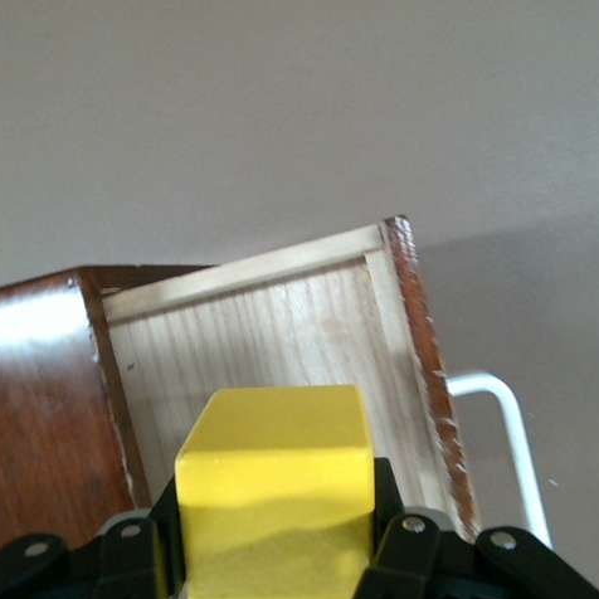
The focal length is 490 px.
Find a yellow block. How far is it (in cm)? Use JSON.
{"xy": [273, 464], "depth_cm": 12.2}
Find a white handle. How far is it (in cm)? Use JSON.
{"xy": [461, 384], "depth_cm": 23.5}
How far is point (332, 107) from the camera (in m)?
0.374
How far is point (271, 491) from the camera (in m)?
0.122
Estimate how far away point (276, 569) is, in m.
0.125
